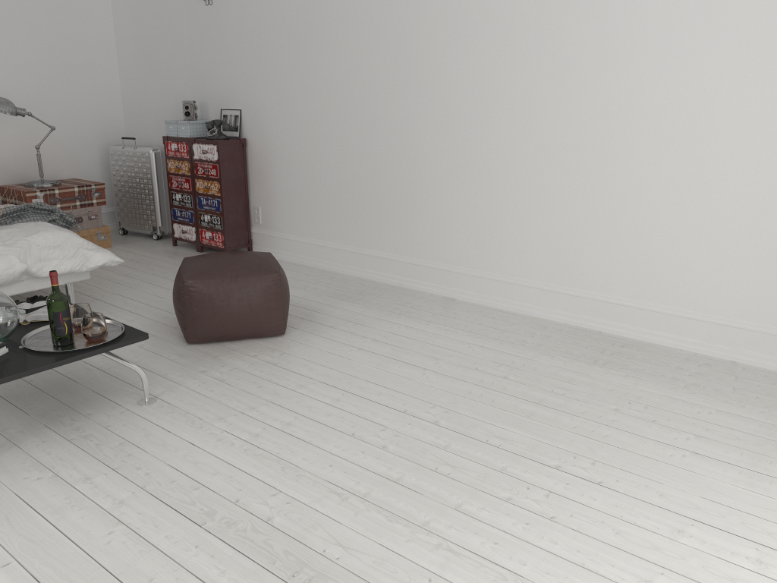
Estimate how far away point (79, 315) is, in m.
2.841
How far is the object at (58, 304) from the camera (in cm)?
269.8
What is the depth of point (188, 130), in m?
5.494
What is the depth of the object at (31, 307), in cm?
304.1
